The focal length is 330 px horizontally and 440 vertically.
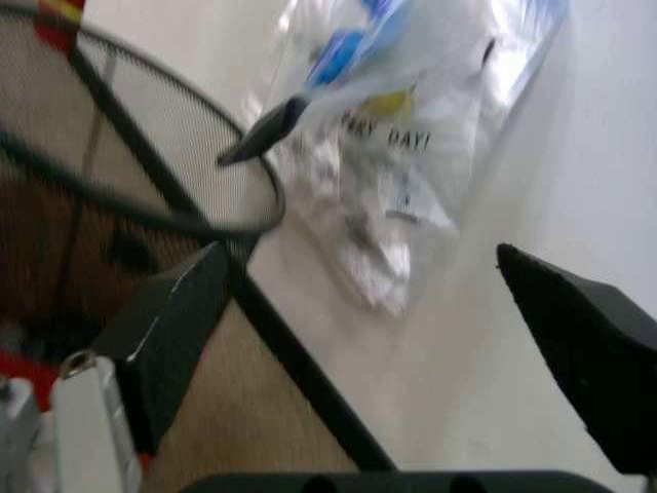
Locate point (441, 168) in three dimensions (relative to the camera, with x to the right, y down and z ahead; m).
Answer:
(0.141, -0.072, 0.399)

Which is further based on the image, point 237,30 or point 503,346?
point 237,30

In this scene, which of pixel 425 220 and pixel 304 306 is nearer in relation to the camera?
pixel 425 220

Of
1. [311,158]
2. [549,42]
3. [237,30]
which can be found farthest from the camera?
[237,30]

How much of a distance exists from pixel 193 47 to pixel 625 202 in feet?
2.352

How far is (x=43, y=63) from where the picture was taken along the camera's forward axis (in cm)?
87.3

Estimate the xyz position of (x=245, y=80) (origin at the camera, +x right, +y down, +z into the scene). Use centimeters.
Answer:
(-14.2, -22.8, 60.1)

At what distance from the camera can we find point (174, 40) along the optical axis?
2.250 ft

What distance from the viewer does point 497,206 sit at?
0.423 meters

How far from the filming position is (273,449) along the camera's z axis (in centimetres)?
47.5

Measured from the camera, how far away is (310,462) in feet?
1.601

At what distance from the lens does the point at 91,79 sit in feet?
2.689

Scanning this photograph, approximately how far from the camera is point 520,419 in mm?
416

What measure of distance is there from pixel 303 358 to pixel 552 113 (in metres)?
0.431

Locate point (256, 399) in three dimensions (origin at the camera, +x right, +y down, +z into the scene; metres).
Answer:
(-0.106, 0.174, 0.514)

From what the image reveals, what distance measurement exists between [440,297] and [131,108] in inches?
28.70

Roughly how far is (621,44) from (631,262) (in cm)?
18.2

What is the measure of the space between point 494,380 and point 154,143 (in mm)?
723

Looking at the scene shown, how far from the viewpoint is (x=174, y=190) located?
0.688 metres

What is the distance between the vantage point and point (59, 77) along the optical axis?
0.856 m

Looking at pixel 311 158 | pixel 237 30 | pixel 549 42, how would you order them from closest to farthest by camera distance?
pixel 549 42 → pixel 311 158 → pixel 237 30

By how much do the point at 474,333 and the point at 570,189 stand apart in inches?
6.76

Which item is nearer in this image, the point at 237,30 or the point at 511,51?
the point at 511,51
